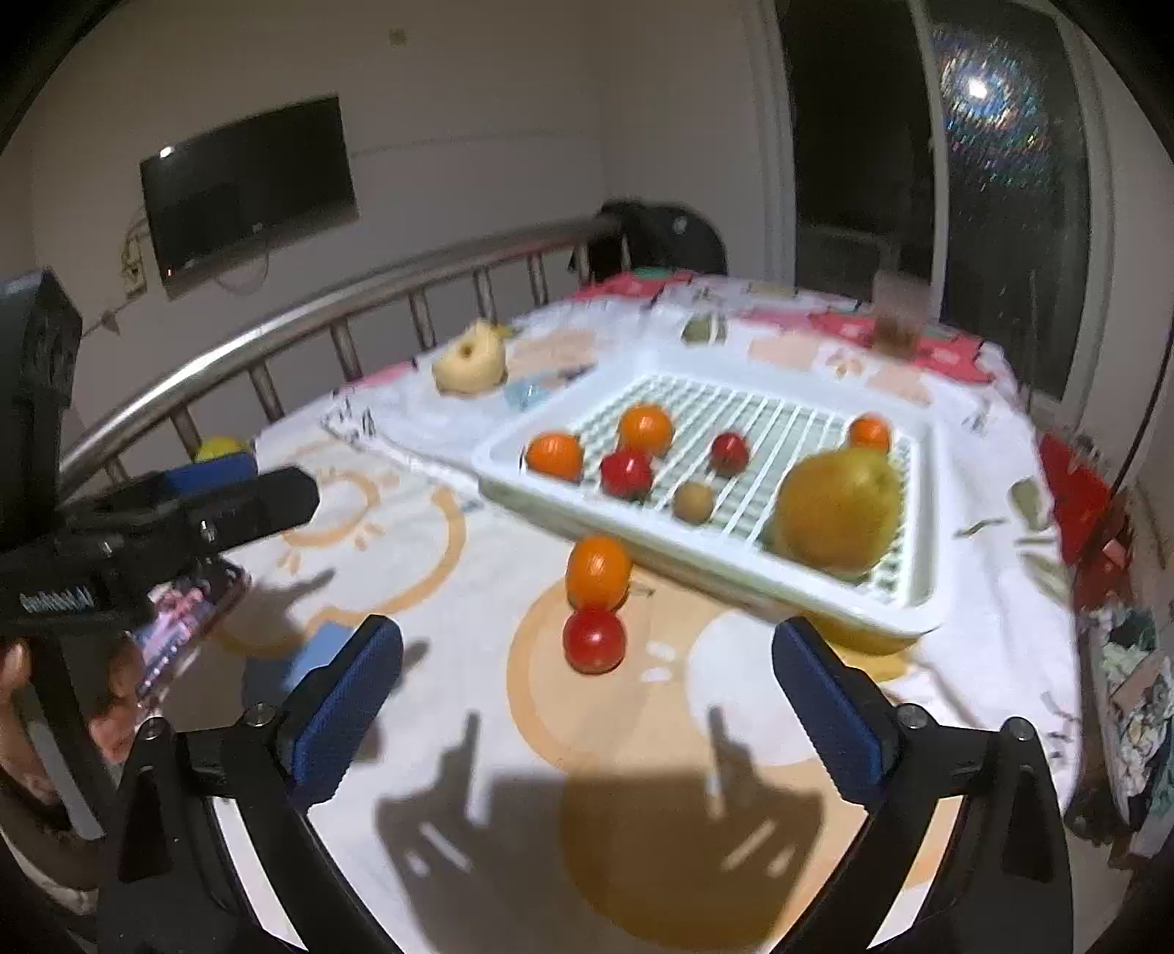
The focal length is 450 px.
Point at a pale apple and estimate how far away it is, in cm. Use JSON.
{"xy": [470, 364], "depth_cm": 45.6}
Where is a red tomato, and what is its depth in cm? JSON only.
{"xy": [595, 639], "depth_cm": 19.9}
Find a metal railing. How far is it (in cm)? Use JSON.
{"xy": [331, 323], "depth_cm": 56.9}
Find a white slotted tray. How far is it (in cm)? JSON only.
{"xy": [514, 478], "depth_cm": 28.2}
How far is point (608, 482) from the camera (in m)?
0.284
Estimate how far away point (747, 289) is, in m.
0.795
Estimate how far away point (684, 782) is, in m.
0.157
